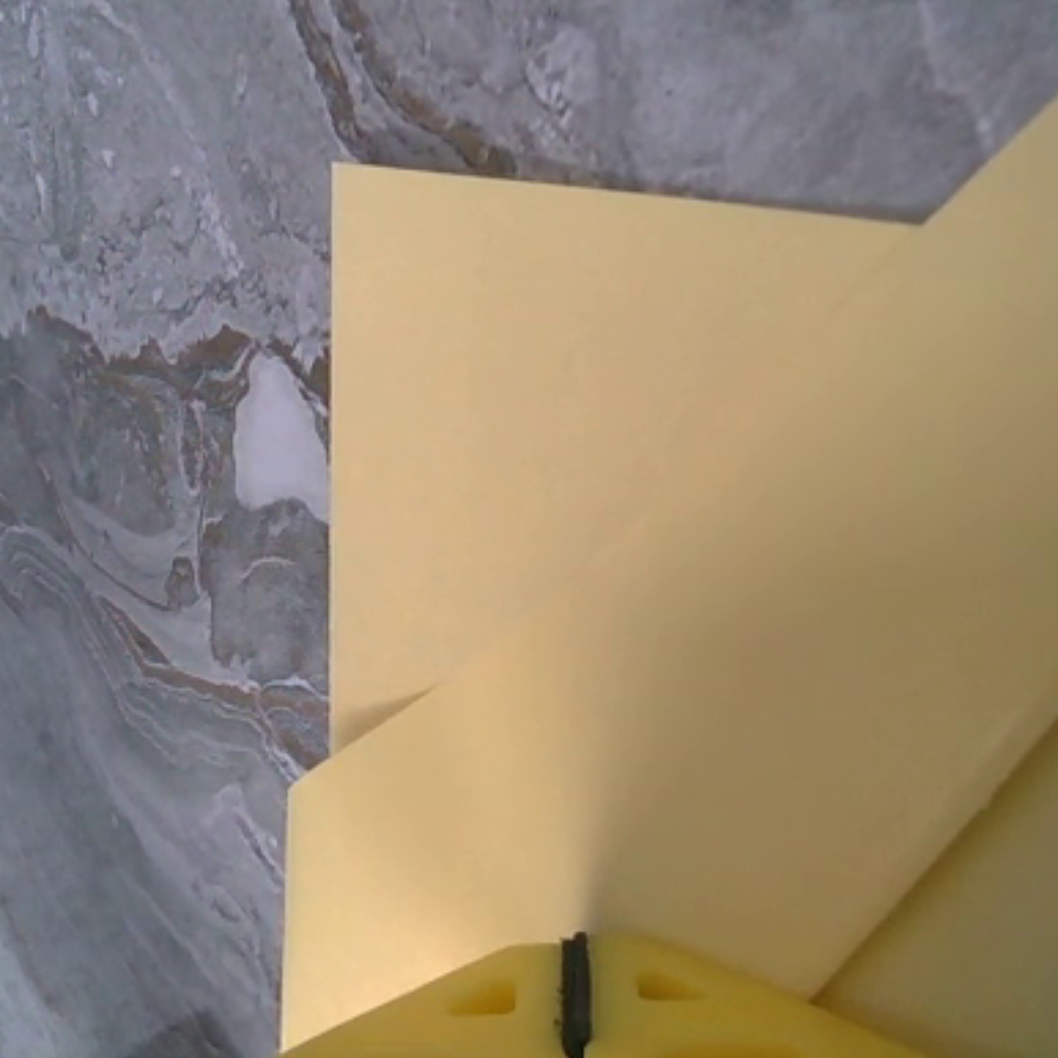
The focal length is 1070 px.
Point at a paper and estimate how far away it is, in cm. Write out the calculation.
Position in the image: (730, 744)
Edge pixels: (680, 469), (988, 793)
Apparent size = sqrt((988 - 680)^2 + (793 - 469)^2) = 447 px
Real size: about 3.1 cm
Distance = focal length * real size / apparent size = 1070 * 3.1 / 447 = 7.4 cm
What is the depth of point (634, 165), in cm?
7.6
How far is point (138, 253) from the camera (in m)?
0.130
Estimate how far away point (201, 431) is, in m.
0.127
